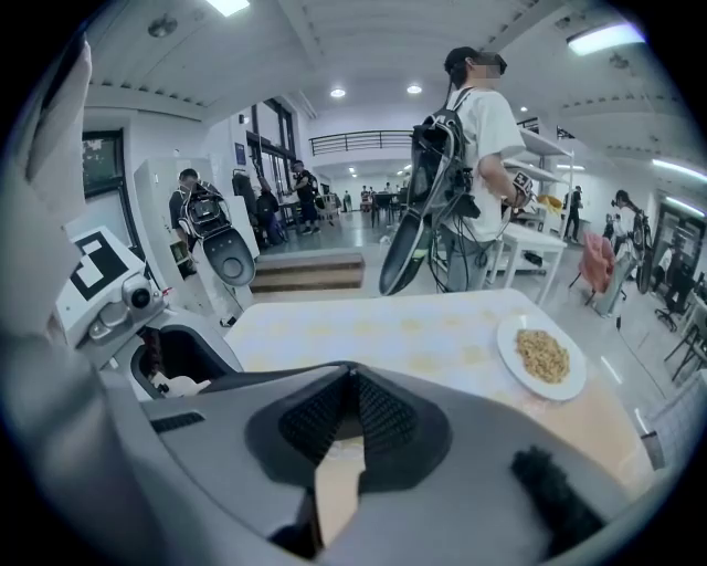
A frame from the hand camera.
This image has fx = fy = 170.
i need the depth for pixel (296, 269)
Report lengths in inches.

approximately 83.5 in

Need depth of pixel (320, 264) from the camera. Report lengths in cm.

approximately 209.2 cm

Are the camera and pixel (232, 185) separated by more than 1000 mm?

yes

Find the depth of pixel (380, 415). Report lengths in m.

approximately 0.078 m

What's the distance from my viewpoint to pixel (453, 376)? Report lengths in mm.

approximately 165 mm

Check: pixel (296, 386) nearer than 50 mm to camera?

no

